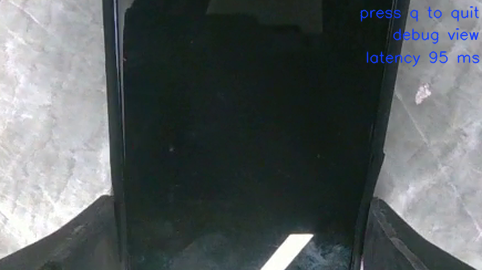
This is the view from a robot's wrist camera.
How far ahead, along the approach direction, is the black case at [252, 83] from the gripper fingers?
0.9 cm

